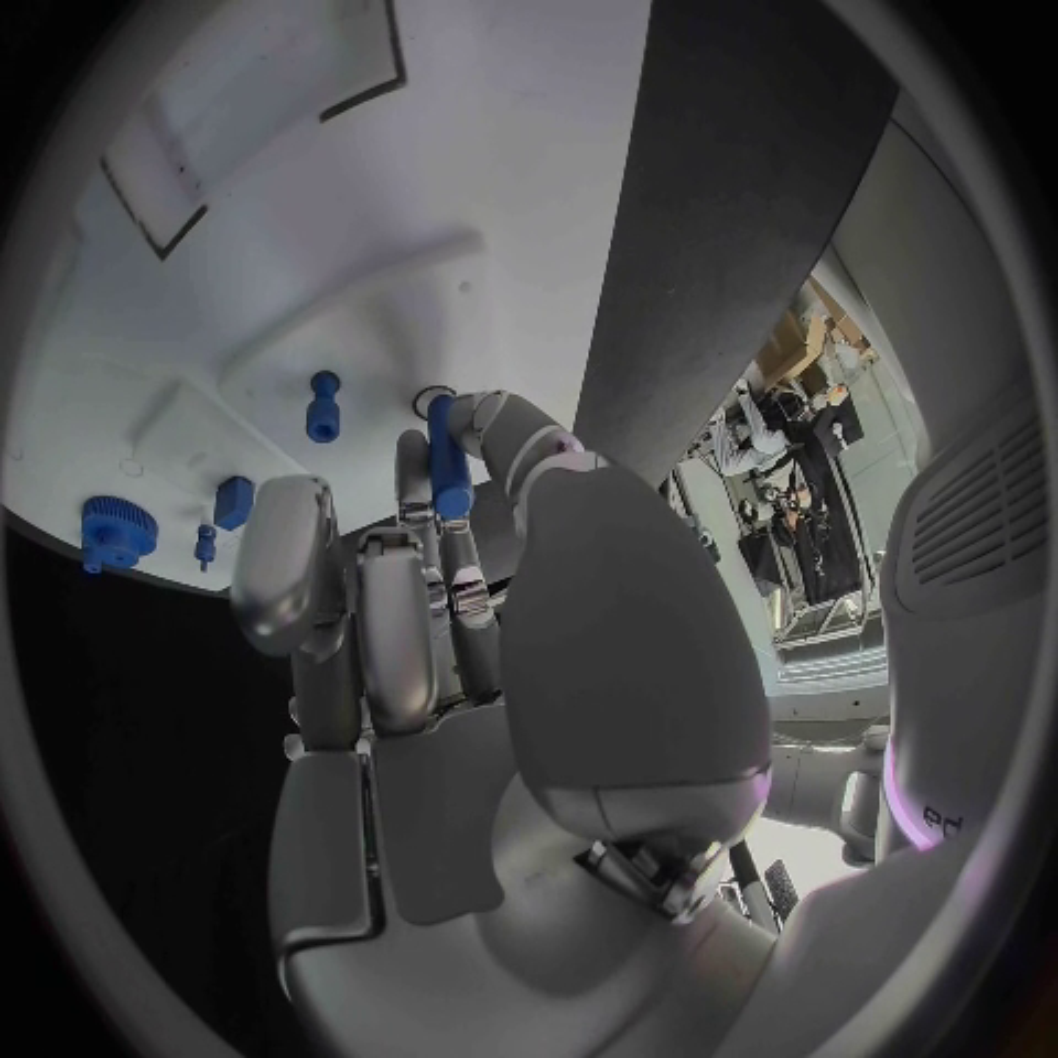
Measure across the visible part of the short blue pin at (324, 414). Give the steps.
Physical span ≈ 2.3 cm
Edge pixels: (324, 371), (324, 444)
Span in pixels = 444 − 371 = 73 px
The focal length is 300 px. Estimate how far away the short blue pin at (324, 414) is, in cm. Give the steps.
Distance from the camera = focal length × physical span ÷ span in pixels = 300 × 2.3 ÷ 73 = 9.5 cm
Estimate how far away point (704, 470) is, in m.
3.07
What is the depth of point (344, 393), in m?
0.11
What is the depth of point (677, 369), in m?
0.19
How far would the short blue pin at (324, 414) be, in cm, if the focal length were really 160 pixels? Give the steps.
Distance from the camera = focal length × physical span ÷ span in pixels = 160 × 2.3 ÷ 73 = 5.0 cm
